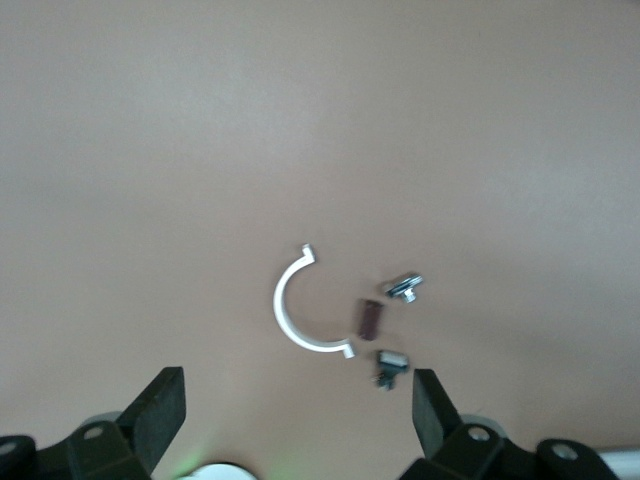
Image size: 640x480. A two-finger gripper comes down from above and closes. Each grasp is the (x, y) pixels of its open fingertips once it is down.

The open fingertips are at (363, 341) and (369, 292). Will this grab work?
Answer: Yes

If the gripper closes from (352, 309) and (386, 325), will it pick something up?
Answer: Yes

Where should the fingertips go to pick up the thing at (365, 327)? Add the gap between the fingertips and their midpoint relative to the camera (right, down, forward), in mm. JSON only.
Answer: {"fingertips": [[355, 315], [383, 320]], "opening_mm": 46, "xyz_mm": [76, 122, 640]}

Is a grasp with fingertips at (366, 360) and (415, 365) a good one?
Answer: Yes

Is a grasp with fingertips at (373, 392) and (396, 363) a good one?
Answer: No

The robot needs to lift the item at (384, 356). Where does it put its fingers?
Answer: [[373, 369], [410, 363]]

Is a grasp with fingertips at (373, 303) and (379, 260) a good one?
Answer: No

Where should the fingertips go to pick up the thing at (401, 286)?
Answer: [[379, 293], [425, 274]]

